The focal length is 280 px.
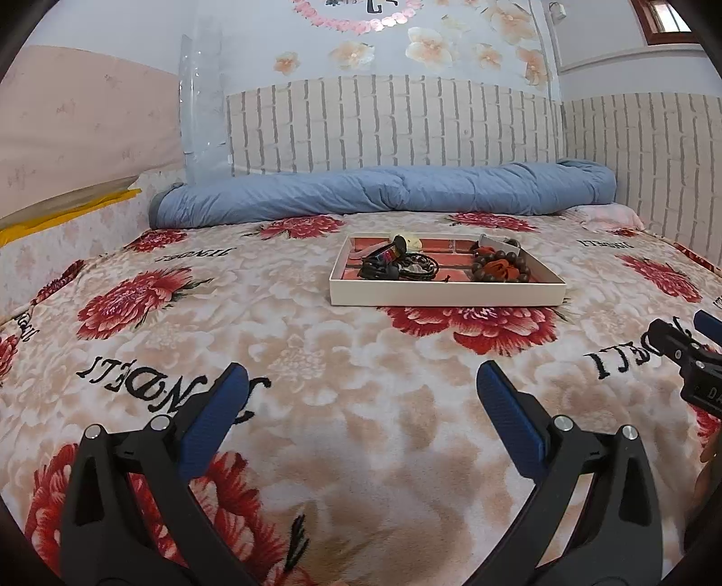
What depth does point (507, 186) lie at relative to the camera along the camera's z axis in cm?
86.9

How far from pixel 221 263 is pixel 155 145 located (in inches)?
35.95

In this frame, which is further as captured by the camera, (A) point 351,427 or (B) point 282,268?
(B) point 282,268

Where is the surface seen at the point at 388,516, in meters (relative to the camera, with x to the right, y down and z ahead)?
(0.015, 0.128, 0.117)

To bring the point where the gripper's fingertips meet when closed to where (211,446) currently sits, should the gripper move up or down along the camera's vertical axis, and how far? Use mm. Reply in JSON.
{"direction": "down", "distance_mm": 17}

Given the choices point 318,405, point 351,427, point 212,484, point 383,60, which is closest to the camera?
point 212,484

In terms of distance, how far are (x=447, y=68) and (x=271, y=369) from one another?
1488mm

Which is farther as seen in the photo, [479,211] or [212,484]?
[479,211]

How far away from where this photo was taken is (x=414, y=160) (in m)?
1.236

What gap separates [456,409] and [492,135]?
1436 mm

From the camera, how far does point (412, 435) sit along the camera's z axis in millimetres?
176

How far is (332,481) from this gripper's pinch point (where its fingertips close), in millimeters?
88

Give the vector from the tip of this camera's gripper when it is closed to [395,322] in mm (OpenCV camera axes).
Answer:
(39, 5, 186)

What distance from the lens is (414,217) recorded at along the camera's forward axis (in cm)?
82.2

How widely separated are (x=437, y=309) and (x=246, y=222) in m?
0.791

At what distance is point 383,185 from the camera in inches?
34.83

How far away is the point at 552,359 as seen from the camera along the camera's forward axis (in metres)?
0.231

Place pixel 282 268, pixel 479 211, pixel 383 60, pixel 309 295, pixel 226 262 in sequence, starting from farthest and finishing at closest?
pixel 383 60, pixel 479 211, pixel 226 262, pixel 282 268, pixel 309 295

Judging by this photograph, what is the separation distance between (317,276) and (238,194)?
65.5 cm

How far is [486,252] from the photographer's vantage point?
43.0 cm

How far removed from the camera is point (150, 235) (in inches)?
33.04

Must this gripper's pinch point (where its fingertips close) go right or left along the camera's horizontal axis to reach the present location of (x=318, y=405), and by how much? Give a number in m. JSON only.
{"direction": "left", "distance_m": 0.034}

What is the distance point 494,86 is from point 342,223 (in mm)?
1161

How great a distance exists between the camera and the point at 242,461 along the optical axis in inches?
5.93

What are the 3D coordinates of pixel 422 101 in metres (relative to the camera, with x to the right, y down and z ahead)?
(0.294, -0.894, 1.104)

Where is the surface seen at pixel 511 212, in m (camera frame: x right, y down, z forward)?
(0.544, -0.272, 0.884)

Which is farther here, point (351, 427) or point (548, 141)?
point (548, 141)
